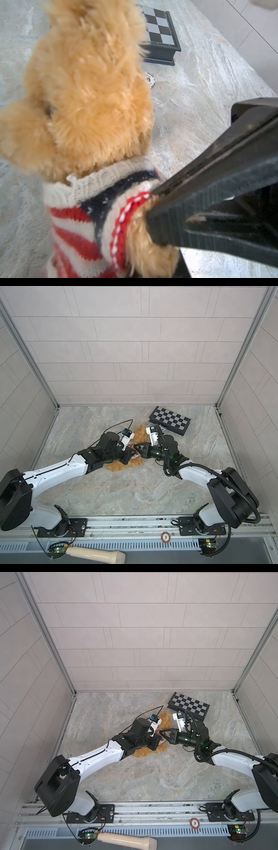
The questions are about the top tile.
Q1. Of the surface at x=16, y=53 and the surface at x=119, y=92, which sits deeper in the scene?
A1. It's the surface at x=16, y=53.

Q2. How far is the surface at x=87, y=117 from where the picture was taken?
A2. 8.5 centimeters, roughly.

Q3. I want to know how far the surface at x=7, y=221 is from the camera.
A3. The surface at x=7, y=221 sits about 20.1 centimeters away.

